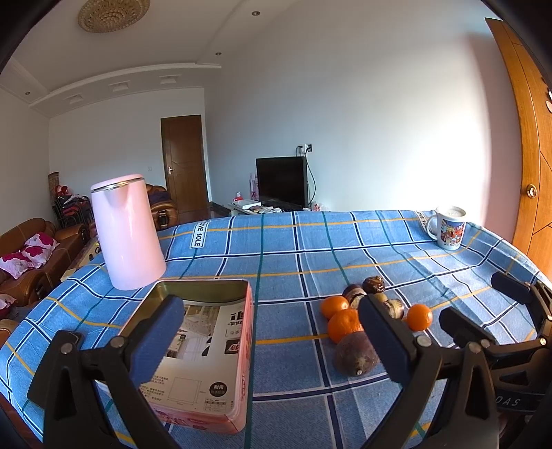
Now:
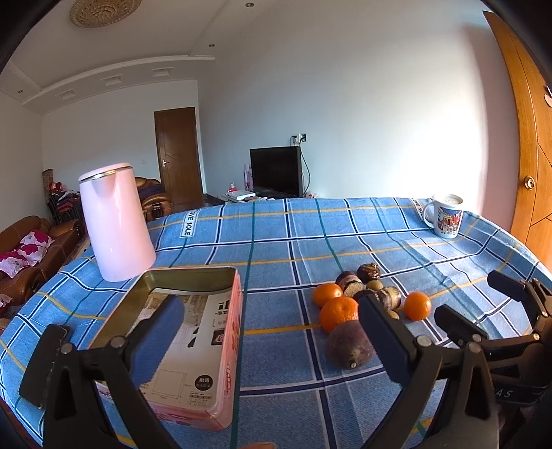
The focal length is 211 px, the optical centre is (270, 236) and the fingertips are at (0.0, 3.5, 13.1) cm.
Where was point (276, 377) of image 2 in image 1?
[287, 384]
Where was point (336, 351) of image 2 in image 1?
[344, 360]
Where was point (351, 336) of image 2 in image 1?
[357, 347]
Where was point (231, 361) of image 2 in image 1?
[245, 370]
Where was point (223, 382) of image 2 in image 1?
[239, 390]
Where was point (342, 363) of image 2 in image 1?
[348, 371]
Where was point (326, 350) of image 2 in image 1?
[334, 359]
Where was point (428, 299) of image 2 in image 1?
[429, 311]
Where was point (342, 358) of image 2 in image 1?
[349, 366]
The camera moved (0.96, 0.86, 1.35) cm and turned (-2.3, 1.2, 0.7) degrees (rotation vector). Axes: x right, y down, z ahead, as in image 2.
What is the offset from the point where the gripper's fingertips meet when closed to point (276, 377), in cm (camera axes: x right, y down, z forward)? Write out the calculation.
Match in image 1: (287, 384)
Lens distortion: too large to triangulate
Depth: about 17.0 cm
Right of the camera: about 0.6 cm
Down from the camera: about 13.5 cm
Offset = (right, down, depth) - fingertips = (0.6, 13.5, 17.0) - (0.0, 3.5, 13.1) = (0.6, 10.0, 3.9) cm
Between the fingers? no
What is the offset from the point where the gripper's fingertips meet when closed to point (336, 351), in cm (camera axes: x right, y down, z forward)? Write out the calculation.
Match in image 1: (344, 360)
Lens distortion: too large to triangulate
Depth: about 15.9 cm
Right of the camera: about 5.9 cm
Down from the camera: about 10.1 cm
Offset = (right, down, depth) - fingertips = (5.9, 10.1, 15.9) - (0.0, 3.5, 13.1) = (5.9, 6.6, 2.8) cm
Between the fingers? no
